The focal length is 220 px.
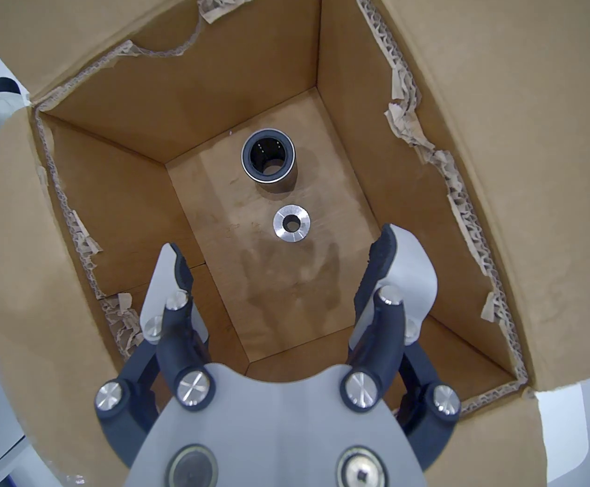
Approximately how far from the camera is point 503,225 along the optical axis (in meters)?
0.11

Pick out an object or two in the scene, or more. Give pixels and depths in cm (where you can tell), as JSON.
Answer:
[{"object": "small metal ring", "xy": [292, 223]}, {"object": "short black tube", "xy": [269, 159], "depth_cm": 24.8}]

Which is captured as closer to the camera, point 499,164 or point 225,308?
point 499,164

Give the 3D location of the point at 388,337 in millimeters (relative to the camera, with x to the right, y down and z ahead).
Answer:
(29, 30, 72)

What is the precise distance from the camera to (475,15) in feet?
0.31

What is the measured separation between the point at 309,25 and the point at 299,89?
82mm

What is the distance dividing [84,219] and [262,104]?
210mm

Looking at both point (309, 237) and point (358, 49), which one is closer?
point (358, 49)

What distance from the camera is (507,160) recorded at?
0.10 meters

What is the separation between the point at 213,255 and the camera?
28.1 centimetres

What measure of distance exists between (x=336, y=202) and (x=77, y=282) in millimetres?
242

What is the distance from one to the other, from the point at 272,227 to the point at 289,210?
0.191 feet

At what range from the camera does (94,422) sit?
135 mm

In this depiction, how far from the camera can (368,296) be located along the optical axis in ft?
0.29

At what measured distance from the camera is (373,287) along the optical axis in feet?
0.29

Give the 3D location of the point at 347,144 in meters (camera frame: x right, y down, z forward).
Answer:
(0.058, -0.113, 0.250)

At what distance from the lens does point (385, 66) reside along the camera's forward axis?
120mm

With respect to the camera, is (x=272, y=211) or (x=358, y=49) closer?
(x=358, y=49)
